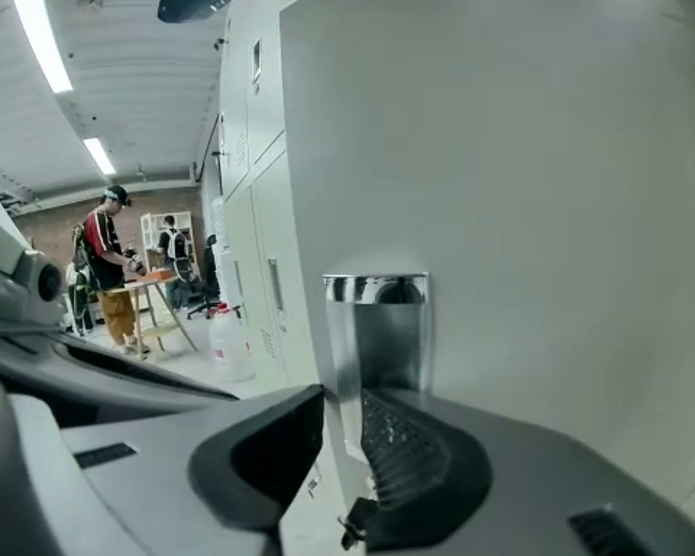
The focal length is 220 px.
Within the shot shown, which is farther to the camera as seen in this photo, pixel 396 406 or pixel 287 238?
pixel 287 238

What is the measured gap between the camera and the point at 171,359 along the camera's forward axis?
1.698 meters

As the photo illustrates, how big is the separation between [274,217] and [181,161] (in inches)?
183.01

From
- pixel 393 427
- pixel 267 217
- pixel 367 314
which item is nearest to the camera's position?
pixel 393 427

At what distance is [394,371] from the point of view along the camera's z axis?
94 mm

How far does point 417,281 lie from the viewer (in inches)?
3.30

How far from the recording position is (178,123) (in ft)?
7.222

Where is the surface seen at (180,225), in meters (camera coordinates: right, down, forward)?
(-3.205, -1.011, 3.507)

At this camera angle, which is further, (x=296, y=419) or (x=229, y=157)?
(x=229, y=157)

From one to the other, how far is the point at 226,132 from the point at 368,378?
26.22 inches

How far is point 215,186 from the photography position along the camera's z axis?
3339 millimetres

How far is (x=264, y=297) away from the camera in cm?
43.3

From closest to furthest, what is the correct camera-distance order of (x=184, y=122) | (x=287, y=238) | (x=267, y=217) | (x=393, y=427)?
1. (x=393, y=427)
2. (x=287, y=238)
3. (x=267, y=217)
4. (x=184, y=122)

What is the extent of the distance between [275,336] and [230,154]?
456 mm

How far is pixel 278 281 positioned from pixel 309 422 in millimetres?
293

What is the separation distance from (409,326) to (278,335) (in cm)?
37.2

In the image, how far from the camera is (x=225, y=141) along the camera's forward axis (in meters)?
0.492

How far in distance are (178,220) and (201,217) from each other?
0.455 meters

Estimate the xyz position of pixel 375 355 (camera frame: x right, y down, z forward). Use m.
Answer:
(0.013, 0.035, 0.096)

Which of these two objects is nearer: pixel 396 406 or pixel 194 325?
pixel 396 406

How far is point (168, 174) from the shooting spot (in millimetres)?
3239

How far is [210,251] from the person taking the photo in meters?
2.527

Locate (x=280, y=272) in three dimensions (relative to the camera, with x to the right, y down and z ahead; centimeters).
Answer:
(-10.9, -0.8, 34.4)
